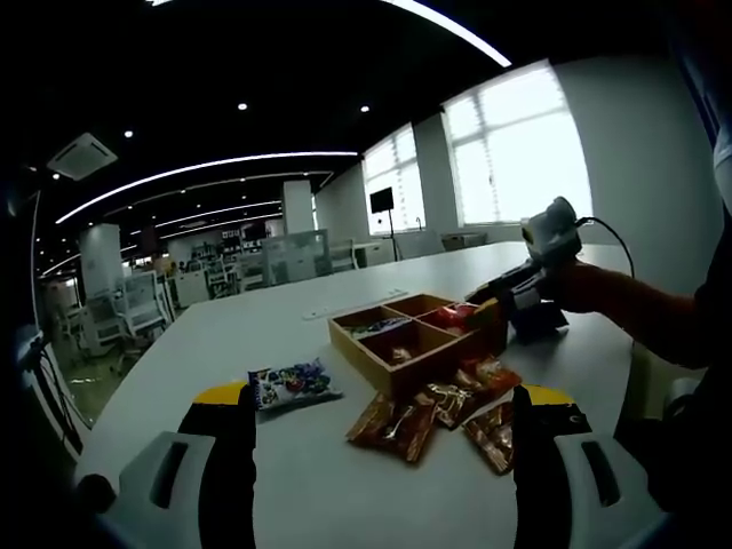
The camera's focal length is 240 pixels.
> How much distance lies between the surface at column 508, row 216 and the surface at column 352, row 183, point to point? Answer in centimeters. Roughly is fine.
358 cm
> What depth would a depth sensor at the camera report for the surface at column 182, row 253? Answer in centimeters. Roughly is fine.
467 cm
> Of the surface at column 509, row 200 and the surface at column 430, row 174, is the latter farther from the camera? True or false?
true
